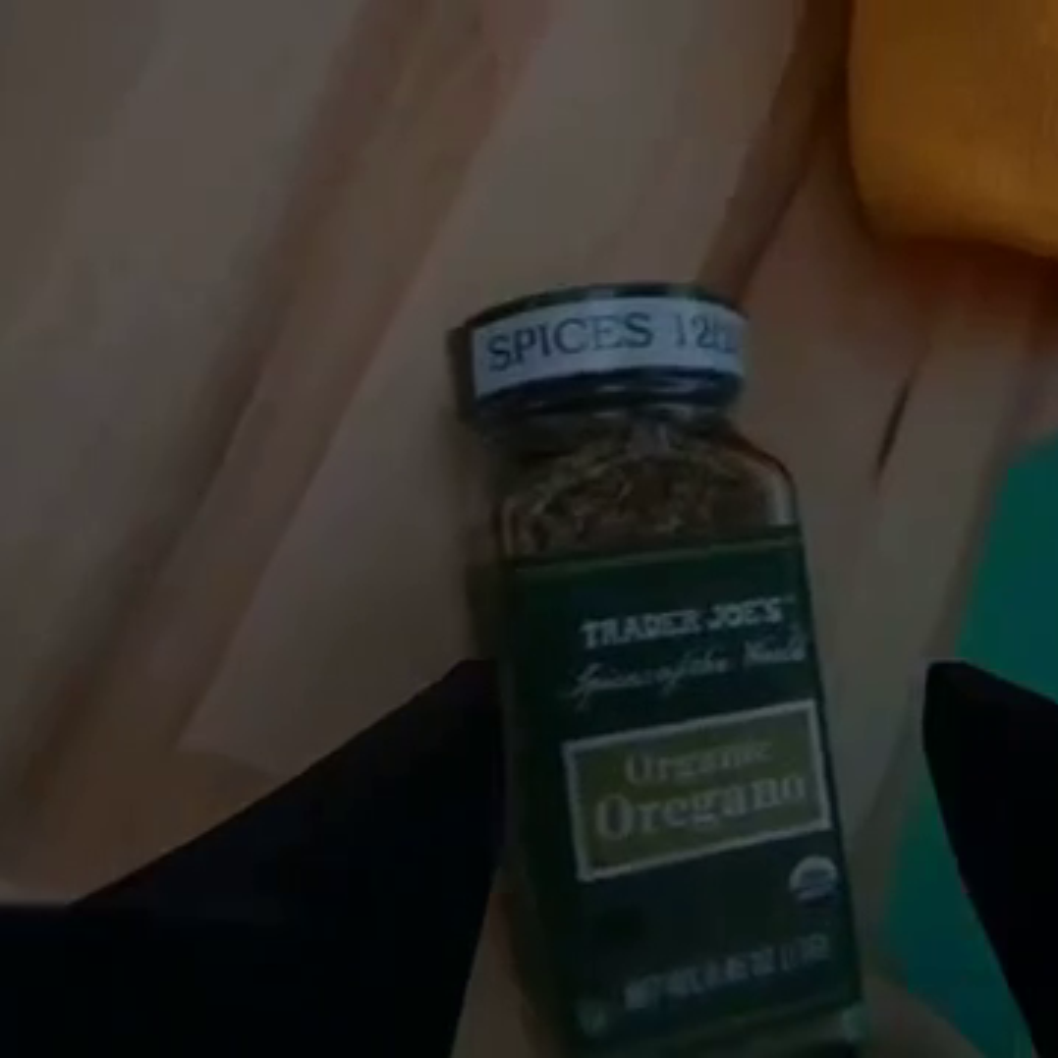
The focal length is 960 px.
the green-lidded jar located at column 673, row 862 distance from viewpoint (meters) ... 0.111
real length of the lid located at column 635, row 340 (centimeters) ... 3.9
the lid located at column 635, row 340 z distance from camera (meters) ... 0.124
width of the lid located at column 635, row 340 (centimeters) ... 1.4
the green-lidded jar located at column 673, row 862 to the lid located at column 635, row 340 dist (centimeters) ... 6.5
